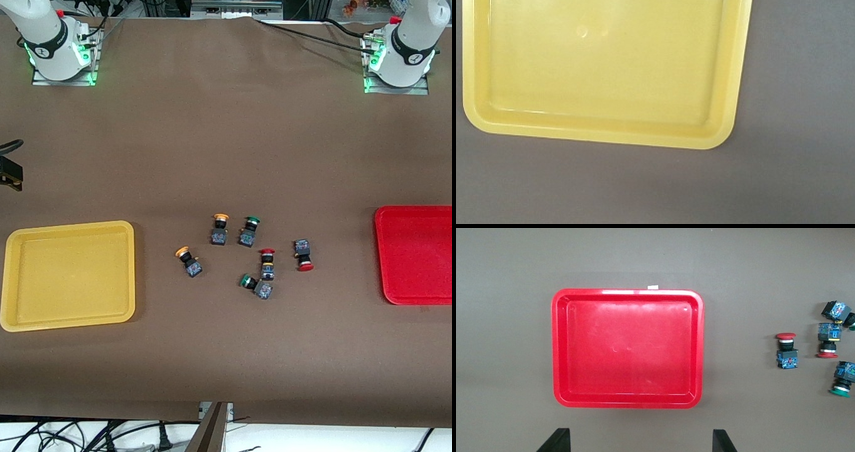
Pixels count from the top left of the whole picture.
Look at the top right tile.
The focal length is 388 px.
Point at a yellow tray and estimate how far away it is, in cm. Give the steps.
Position in the image: (603, 26)
Endpoints: (463, 15), (746, 37)
Size in the image = √((746 − 463)² + (37 − 15)²) = 284 px
Physical size ≈ 33.4 cm
Depth = focal length × physical size ÷ size in the image = 388 × 33.4 ÷ 284 = 45.6 cm
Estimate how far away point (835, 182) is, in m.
0.512
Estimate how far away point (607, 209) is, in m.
0.526
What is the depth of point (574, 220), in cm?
53.0
